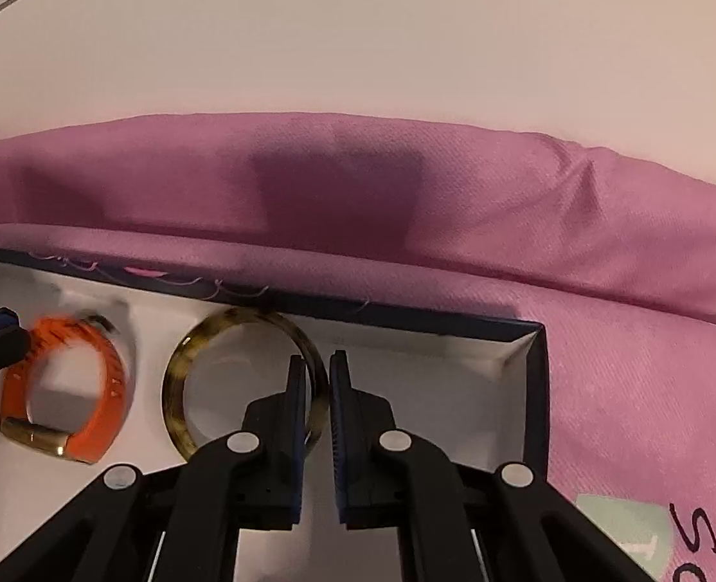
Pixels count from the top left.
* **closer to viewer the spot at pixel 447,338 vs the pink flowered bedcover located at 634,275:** the spot at pixel 447,338
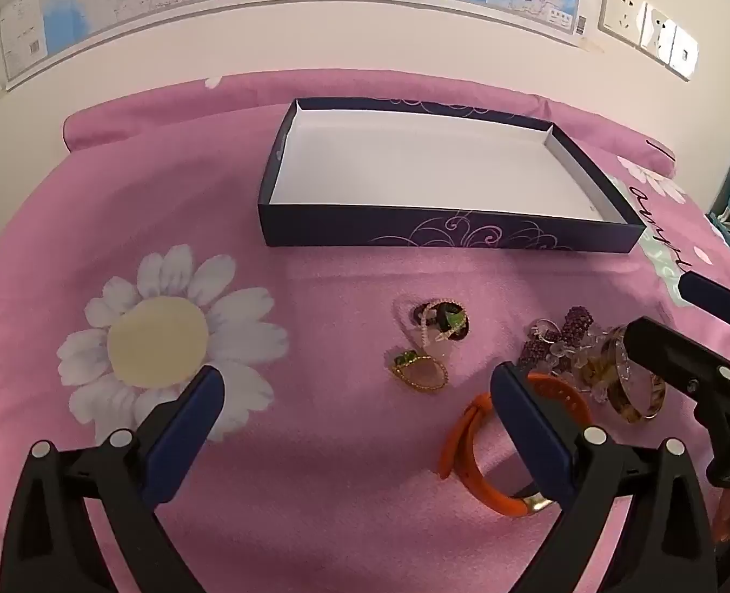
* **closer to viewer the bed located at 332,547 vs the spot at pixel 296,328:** the bed located at 332,547
